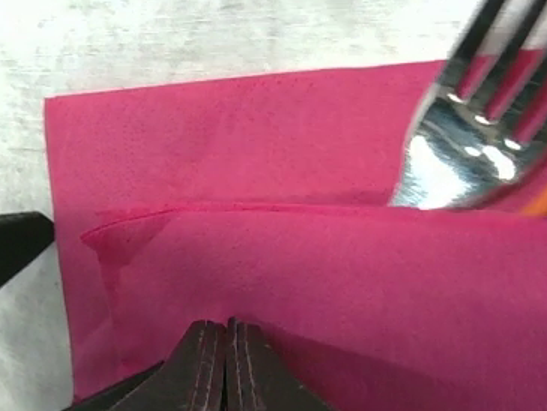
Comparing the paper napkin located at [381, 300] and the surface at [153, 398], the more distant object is the paper napkin located at [381, 300].
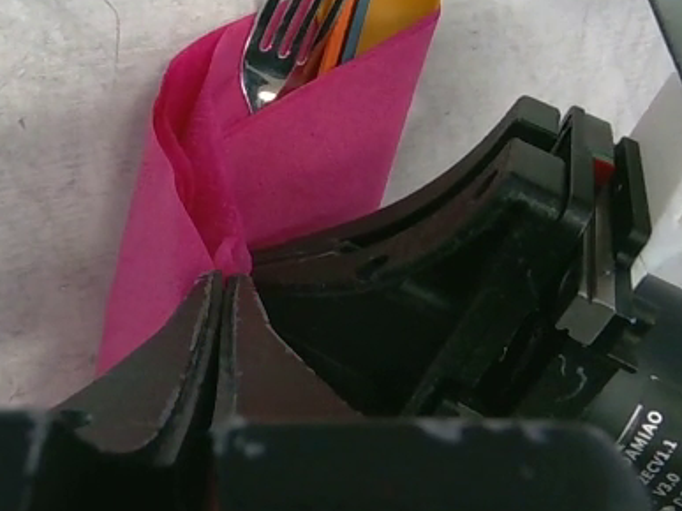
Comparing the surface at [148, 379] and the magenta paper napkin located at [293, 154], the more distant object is the magenta paper napkin located at [293, 154].
